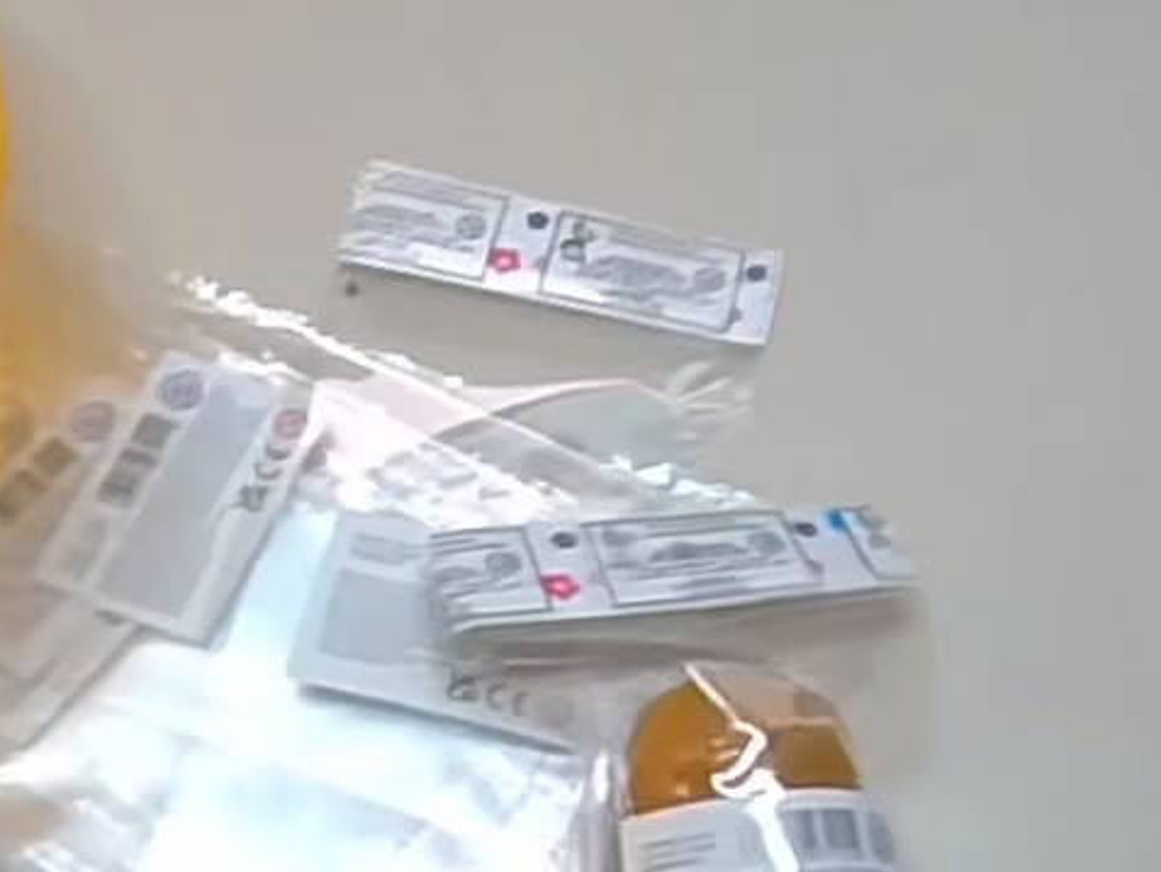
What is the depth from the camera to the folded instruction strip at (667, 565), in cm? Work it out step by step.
Edge pixels: (428, 586), (900, 549)
Physical size across the view ~ 9.6 cm
Size in pixels = sqrt((900 - 428)**2 + (586 - 549)**2) = 473 px
Focal length ~ 1680 px
Distance from the camera = focal length * physical size / size in pixels = 1680 * 9.6 / 473 = 34.1 cm
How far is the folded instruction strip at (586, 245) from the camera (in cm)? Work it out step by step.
Edge pixels: (345, 212), (777, 301)
Physical size across the view ~ 10.1 cm
Size in pixels = sqrt((777 - 345)**2 + (301 - 212)**2) = 441 px
Distance from the camera = focal length * physical size / size in pixels = 1680 * 10.1 / 441 = 38.5 cm
